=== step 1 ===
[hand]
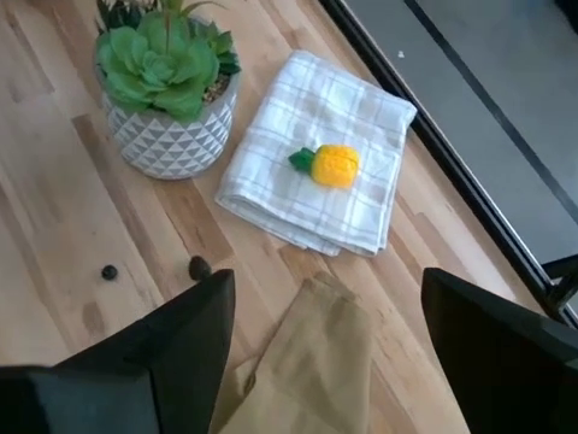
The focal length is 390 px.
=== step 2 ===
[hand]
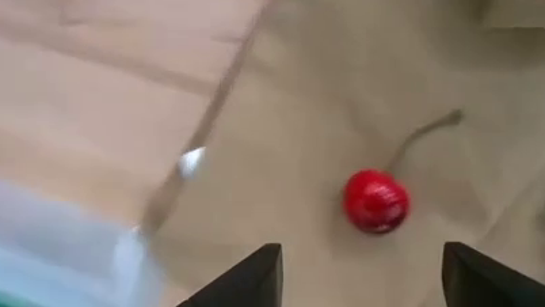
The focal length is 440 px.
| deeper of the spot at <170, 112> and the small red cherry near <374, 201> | spot at <170, 112> |
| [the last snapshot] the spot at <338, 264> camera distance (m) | 0.171 |
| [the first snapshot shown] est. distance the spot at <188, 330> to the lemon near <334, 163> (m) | 0.383 |
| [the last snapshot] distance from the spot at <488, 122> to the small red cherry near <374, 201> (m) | 0.049 |
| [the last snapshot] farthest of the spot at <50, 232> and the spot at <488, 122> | spot at <50, 232> |
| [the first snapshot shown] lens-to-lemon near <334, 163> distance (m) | 0.440 |
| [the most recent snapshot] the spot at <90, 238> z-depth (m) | 0.202 |
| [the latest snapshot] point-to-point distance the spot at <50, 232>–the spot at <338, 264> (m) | 0.128 |
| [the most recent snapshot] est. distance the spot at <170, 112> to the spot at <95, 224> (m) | 0.064 |
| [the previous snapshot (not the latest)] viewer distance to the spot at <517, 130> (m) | 1.878 |
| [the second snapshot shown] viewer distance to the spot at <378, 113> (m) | 0.155 |
